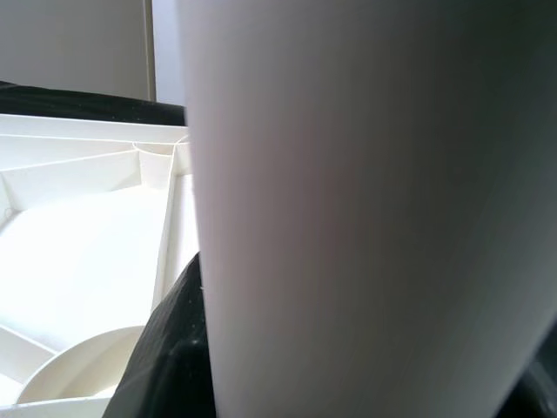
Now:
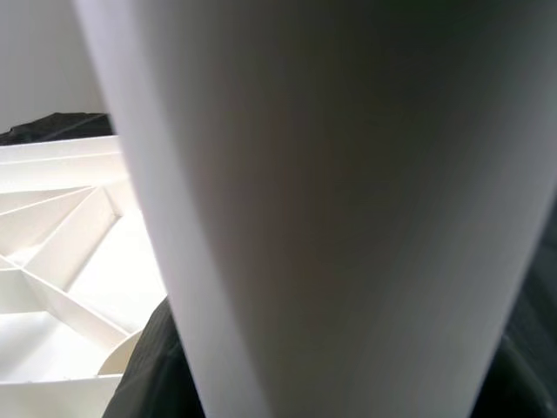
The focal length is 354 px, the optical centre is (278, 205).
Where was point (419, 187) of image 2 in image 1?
[481, 220]
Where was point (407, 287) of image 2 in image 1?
[447, 311]
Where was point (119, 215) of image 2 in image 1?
[18, 210]
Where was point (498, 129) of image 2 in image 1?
[546, 179]
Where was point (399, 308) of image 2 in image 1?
[435, 331]
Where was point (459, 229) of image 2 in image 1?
[498, 261]
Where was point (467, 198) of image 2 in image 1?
[511, 234]
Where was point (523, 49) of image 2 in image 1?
out of view
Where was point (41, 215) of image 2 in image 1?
out of view
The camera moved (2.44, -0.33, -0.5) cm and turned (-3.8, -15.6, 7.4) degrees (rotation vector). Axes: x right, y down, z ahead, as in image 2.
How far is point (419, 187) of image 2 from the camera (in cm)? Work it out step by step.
Match in image 1: (481, 220)
Lens distortion: small
Corrected for the turn = (481, 220) rotated by (3.8, 15.6, -7.4) degrees = (636, 157)
Shift in x = 636 - 419 = 217 px
Pixels from centre = 636 - 278 = 358 px
Depth = (focal length × move right - pixels from centre × move ahead) / shift = (354 × 2.44 - 358 × (-0.5)) / 217 = (863.76 - (-179)) / 217 = 1042.76 / 217 = 4.8 cm
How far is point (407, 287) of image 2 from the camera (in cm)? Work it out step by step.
Match in image 1: (447, 311)
Lens distortion: small
Corrected for the turn = (447, 311) rotated by (3.8, 15.6, -7.4) degrees = (596, 271)
Shift in x = 596 - 407 = 189 px
Pixels from centre = 596 - 278 = 318 px
Depth = (focal length × move right - pixels from centre × move ahead) / shift = (354 × 2.44 - 318 × (-0.5)) / 189 = (863.76 - (-159)) / 189 = 1022.76 / 189 = 5.4 cm
